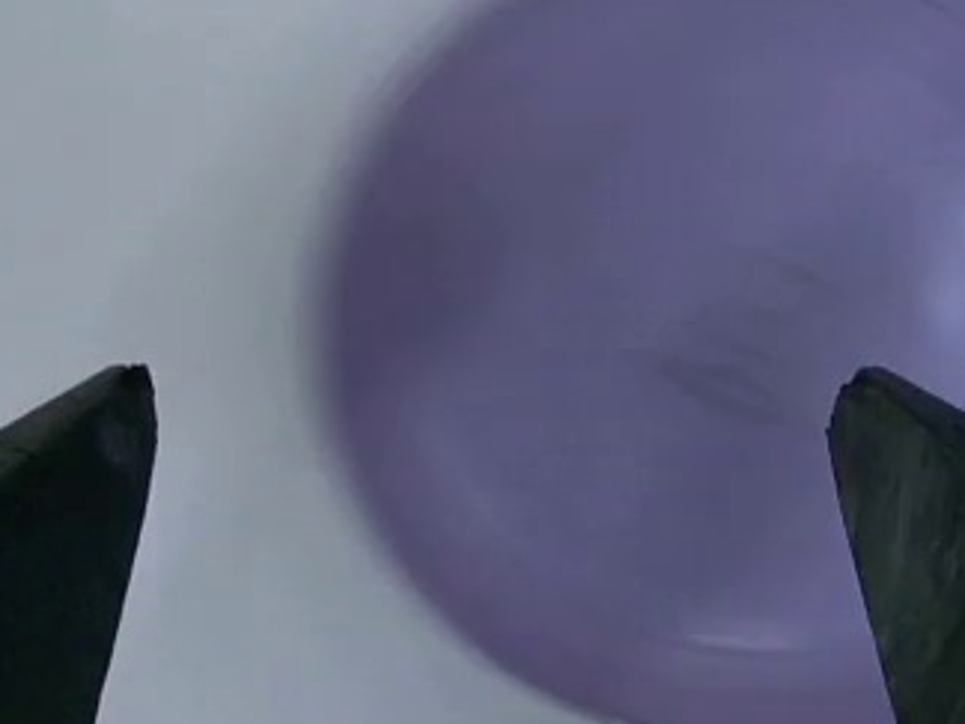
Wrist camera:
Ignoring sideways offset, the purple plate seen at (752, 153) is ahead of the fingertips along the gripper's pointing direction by 100 millimeters.
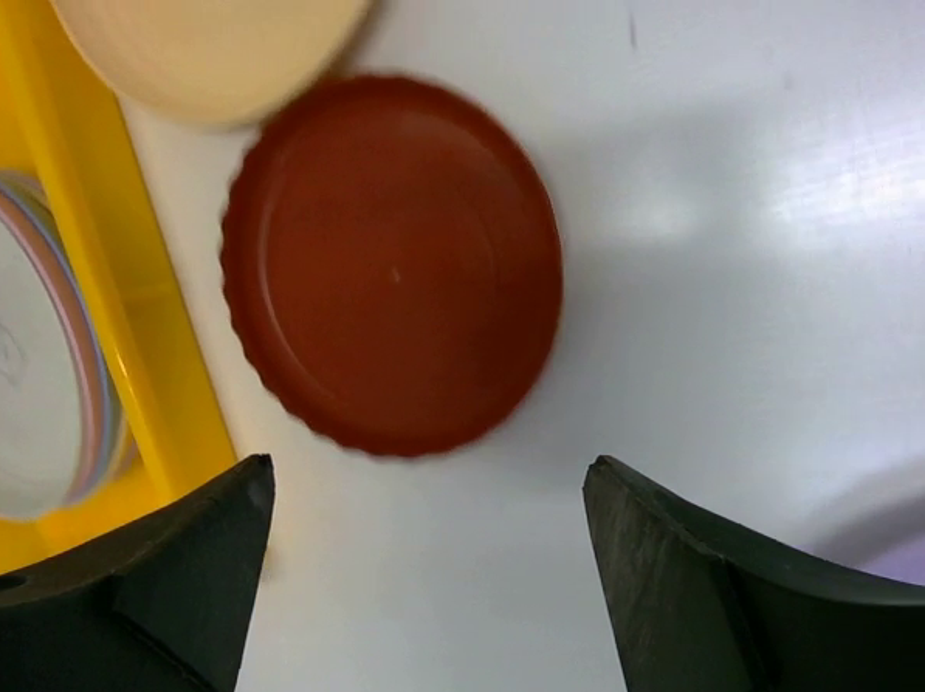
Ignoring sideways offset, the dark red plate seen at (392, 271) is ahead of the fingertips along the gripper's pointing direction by 145 millimeters.
